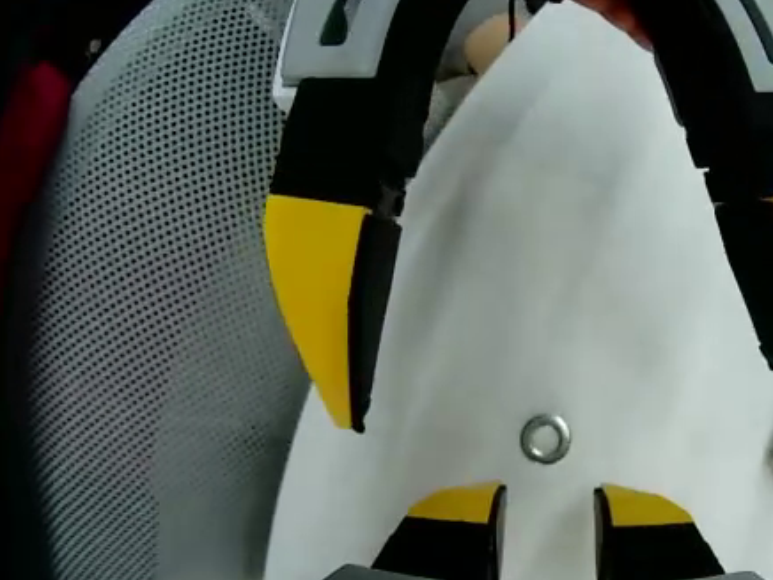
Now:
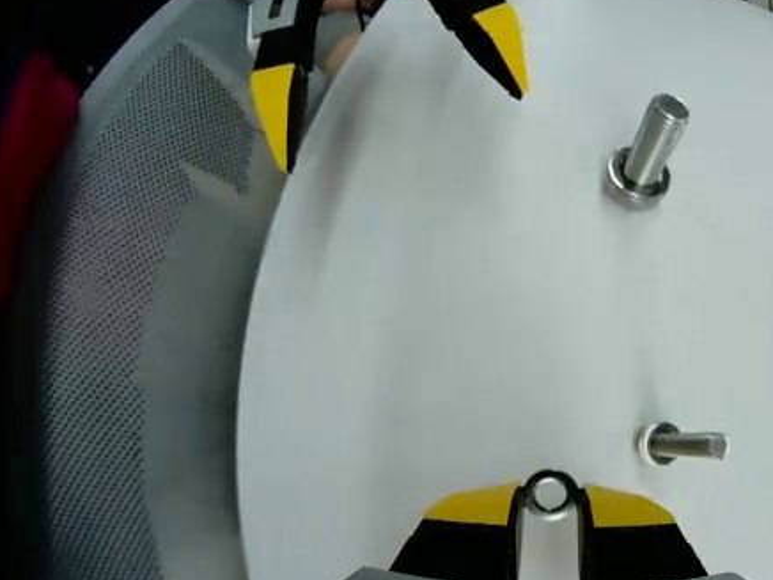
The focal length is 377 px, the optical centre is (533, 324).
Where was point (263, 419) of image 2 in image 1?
[298, 574]
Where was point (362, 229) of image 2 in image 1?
[455, 424]
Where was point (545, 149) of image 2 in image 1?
[724, 379]
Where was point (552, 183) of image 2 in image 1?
[715, 439]
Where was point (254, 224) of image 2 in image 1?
hidden
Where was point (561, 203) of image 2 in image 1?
[715, 471]
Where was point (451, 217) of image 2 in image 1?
[579, 455]
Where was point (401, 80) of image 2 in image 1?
[557, 160]
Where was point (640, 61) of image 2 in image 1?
out of view
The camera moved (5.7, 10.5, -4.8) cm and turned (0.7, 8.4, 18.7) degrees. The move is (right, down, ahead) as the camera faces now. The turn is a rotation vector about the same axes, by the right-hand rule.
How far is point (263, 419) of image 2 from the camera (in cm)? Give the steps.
Same point in image 1: (298, 574)
Lens distortion: too large to triangulate
Estimated depth ≈ 15.7 cm
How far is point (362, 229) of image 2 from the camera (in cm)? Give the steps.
Same point in image 1: (455, 424)
Lens distortion: too large to triangulate
Estimated depth ≈ 18.7 cm
